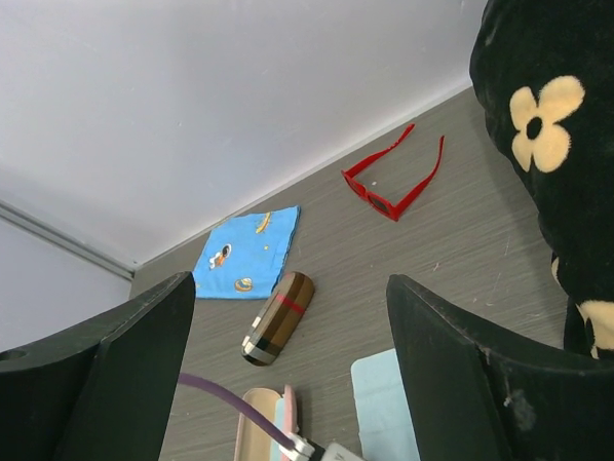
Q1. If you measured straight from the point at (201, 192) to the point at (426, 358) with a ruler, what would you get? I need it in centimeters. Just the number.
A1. 84.3

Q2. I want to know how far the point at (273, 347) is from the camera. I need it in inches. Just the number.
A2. 24.3

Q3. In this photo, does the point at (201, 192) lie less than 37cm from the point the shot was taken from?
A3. nope

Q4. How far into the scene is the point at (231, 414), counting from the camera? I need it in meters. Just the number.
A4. 0.632

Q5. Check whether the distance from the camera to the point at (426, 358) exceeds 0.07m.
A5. yep

